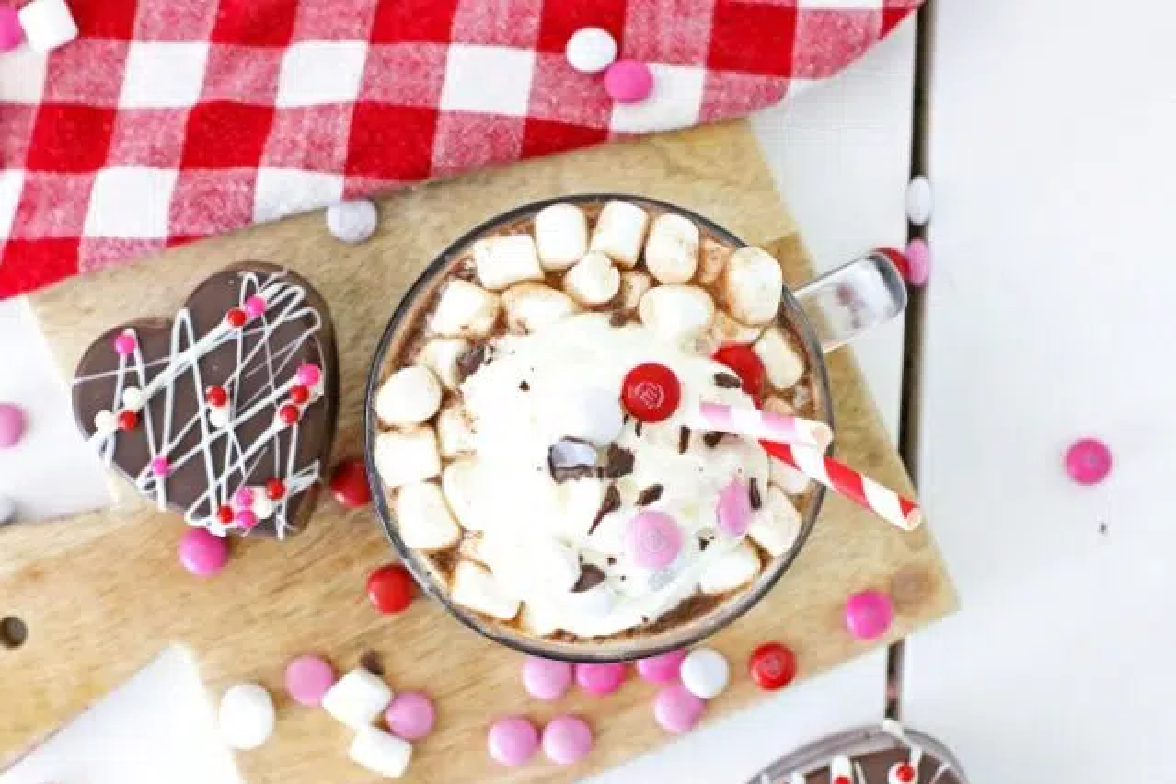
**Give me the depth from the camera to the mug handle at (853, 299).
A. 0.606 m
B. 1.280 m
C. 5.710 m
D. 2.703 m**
A

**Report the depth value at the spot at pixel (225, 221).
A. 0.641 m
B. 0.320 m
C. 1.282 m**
A

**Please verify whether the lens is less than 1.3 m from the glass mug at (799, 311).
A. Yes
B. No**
A

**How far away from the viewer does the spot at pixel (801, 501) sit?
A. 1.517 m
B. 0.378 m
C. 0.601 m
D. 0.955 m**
C

